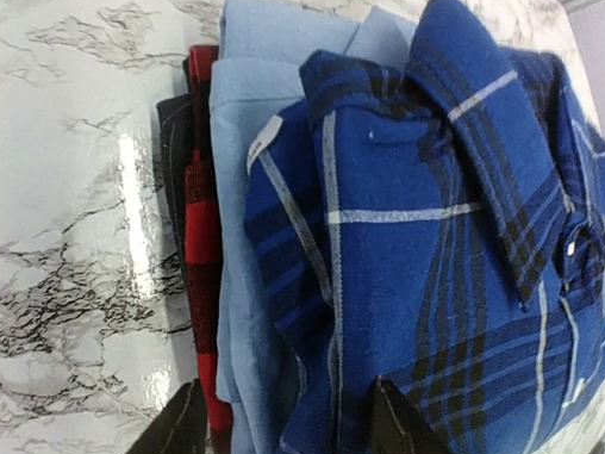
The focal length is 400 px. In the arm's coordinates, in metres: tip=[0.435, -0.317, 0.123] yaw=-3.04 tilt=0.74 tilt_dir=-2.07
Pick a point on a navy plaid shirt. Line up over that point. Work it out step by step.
Navy plaid shirt: pixel (438, 223)
Where the gripper would land: (231, 364)
Gap right in the picture ≈ 0.048 m
Gap up in the picture ≈ 0.046 m
Picture right, in the arm's axes = (cos(yaw), sin(yaw)) = (cos(-3.04), sin(-3.04)) = (-0.995, -0.101)
Picture up, in the arm's axes = (-sin(yaw), cos(yaw)) = (0.101, -0.995)
Move = gap right × picture right + gap up × picture up = 0.048 × (-0.995, -0.101) + 0.046 × (0.101, -0.995) = (-0.043, -0.051) m
Goal = tip + move = (0.435, -0.317) + (-0.043, -0.051) = (0.392, -0.368) m
Length of the move = √((-0.043)² + (-0.051)²) = 0.067 m
Lined up before moving (within 0.02 m)? 0.067 ≥ 0.02, so no
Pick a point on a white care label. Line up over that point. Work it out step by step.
White care label: pixel (269, 131)
Where the gripper would land: (231, 364)
Gap right in the picture ≈ 0.006 m
Gap up in the picture ≈ 0.078 m
Picture right, in the arm's axes = (cos(yaw), sin(yaw)) = (cos(-3.04), sin(-3.04)) = (-0.995, -0.101)
Picture up, in the arm's axes = (-sin(yaw), cos(yaw)) = (0.101, -0.995)
Move = gap right × picture right + gap up × picture up = 0.006 × (-0.995, -0.101) + 0.078 × (0.101, -0.995) = (0.002, -0.078) m
Goal = tip + move = (0.435, -0.317) + (0.002, -0.078) = (0.437, -0.395) m
Length of the move = √(0.002² + (-0.078)²) = 0.078 m
Lined up before moving (within 0.02 m)? 0.078 ≥ 0.02, so no
